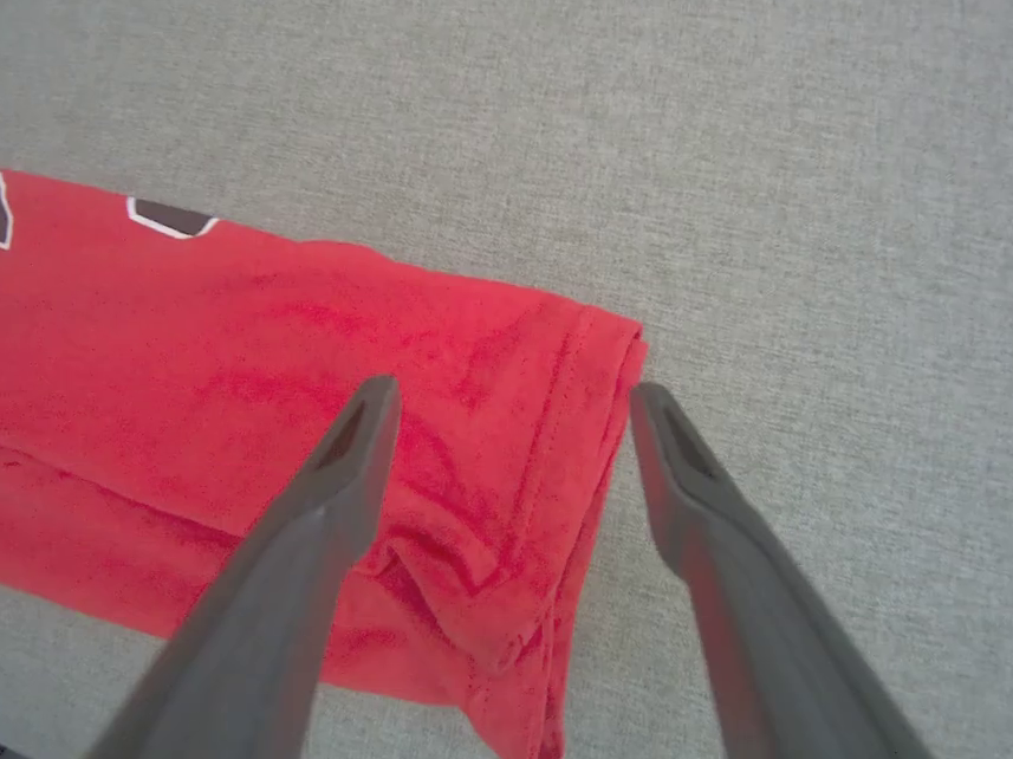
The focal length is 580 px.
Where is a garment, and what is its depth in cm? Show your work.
Pixel: (79, 356)
Edge pixels: (98, 616), (200, 215)
Span in the image = sqrt((200 - 98)**2 + (616 - 215)**2) = 414 px
Actual span ~ 13.8 cm
Distance from the camera = focal length * actual span / span in the image = 580 * 13.8 / 414 = 19.3 cm
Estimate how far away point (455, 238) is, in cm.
19.0
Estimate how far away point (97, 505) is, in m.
0.188
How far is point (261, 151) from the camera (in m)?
0.208
